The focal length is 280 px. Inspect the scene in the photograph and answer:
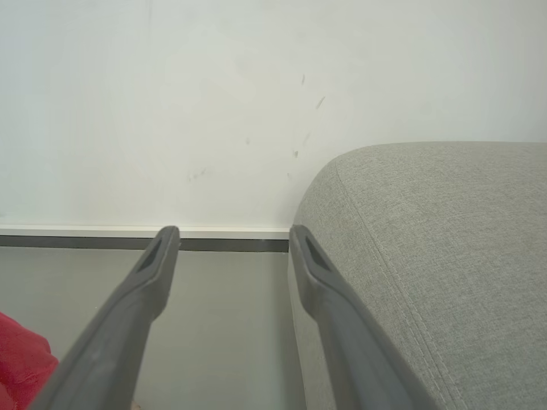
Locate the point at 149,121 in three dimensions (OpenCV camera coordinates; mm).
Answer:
(-216, -146, 485)

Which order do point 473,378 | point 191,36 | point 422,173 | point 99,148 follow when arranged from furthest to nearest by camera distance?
point 99,148 → point 191,36 → point 422,173 → point 473,378

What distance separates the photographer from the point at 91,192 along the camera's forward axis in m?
0.556

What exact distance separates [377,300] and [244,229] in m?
0.429

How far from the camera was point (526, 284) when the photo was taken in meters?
0.183

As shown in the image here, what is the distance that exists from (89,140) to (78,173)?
0.082m

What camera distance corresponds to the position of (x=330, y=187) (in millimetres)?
345

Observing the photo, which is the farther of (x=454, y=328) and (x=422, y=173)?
(x=422, y=173)

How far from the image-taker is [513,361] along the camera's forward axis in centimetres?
14.9

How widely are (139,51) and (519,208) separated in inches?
19.82

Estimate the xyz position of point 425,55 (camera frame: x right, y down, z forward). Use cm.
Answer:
(22.5, -22.2, 45.3)

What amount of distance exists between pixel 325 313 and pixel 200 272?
56.7cm

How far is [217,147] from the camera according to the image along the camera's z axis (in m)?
0.517

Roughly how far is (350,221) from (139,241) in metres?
0.525

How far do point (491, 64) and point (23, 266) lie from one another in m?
0.967

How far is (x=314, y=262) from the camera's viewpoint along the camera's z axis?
0.096 meters

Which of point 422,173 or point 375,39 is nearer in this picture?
point 422,173

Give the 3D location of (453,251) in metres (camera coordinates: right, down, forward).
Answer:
(0.129, 0.034, 0.213)

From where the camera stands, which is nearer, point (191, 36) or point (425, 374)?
point (425, 374)

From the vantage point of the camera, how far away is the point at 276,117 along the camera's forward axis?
19.42 inches

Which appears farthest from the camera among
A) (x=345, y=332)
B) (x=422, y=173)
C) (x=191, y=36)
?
(x=191, y=36)

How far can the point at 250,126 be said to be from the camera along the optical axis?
1.640ft

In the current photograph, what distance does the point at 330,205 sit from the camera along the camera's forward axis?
326 millimetres
